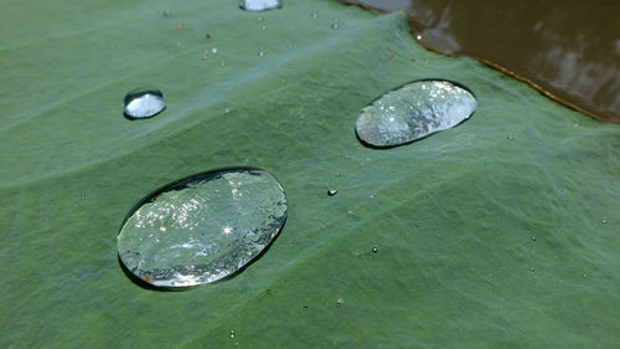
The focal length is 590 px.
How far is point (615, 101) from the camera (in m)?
0.094
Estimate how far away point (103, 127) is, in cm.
8.6
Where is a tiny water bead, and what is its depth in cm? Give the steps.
Location: (202, 227)
Edges: (120, 260), (284, 194)
Size in the image = sqrt((284 - 120)^2 + (260 - 194)^2) = 177 px
True size: about 2.1 cm
Depth = focal length * true size / size in the image = 590 * 2.1 / 177 = 7.0 cm
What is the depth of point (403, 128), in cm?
8.5
